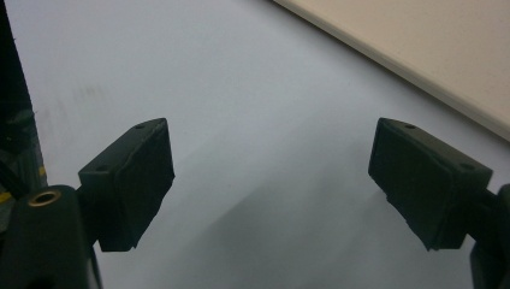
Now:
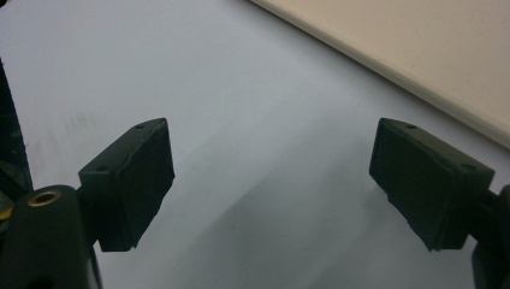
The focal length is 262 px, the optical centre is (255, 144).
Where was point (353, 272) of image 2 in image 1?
[337, 223]
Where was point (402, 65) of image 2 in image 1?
[391, 49]
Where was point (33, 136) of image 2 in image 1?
[42, 104]
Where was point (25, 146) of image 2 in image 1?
[34, 113]
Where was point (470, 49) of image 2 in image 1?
[453, 37]
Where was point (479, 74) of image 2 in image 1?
[459, 58]
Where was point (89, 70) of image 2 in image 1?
[99, 46]
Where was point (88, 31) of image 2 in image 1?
[99, 12]
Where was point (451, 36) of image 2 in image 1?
[437, 26]
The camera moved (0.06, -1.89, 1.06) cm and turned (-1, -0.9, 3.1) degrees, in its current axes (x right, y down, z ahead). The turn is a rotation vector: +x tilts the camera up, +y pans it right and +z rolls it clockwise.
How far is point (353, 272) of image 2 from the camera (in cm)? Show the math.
Match in image 1: (337, 223)
Lens distortion: small
Without the rotation = (337, 223) rotated by (1, 0.9, -3.1) degrees = (345, 214)
Disparity in y = 214 − 272 = -58 px
Pixels from centre = 214 − 144 = 70 px
Depth = (focal length × move down − pixels from centre × move ahead) ÷ disparity = (262 × (-1.89) − 70 × 1.06) ÷ (-58) = (-495.18 − 74.2) ÷ (-58) = -569.38 ÷ (-58) = 9.8 cm
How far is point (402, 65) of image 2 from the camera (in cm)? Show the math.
Match in image 1: (391, 49)
Lens distortion: small
Without the rotation = (391, 49) rotated by (1, 0.9, -3.1) degrees = (392, 36)
Disparity in y = 36 − 65 = -29 px
Pixels from centre = 36 − 144 = -108 px
Depth = (focal length × move down − pixels from centre × move ahead) ÷ disparity = (262 × (-1.89) − (-108) × 1.06) ÷ (-29) = (-495.18 − (-114.48)) ÷ (-29) = -380.7 ÷ (-29) = 13.1 cm
